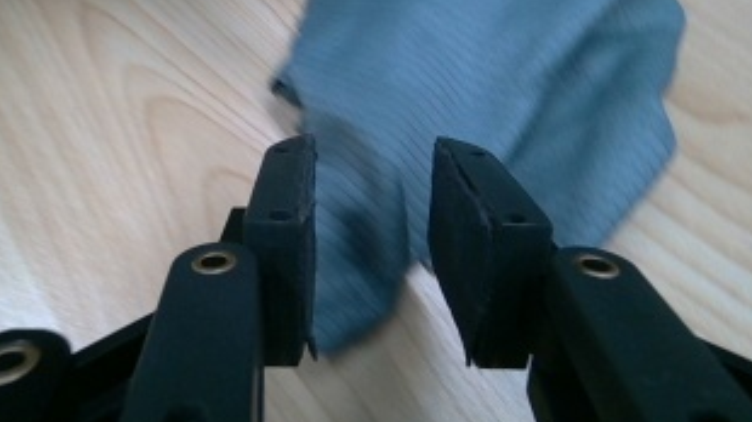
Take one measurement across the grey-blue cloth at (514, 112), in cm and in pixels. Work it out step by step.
True span: about 8.1 cm
Endpoints: (304, 112), (663, 112)
Span in pixels = 663 - 304 = 359 px
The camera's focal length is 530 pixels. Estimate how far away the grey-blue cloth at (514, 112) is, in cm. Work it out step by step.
Depth = focal length * true span / span in pixels = 530 * 8.1 / 359 = 12.0 cm
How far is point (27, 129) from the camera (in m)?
0.139
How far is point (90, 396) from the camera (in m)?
0.061
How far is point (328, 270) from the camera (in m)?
0.101
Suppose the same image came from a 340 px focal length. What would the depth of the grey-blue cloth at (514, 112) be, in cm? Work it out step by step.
Depth = focal length * true span / span in pixels = 340 * 8.1 / 359 = 7.7 cm
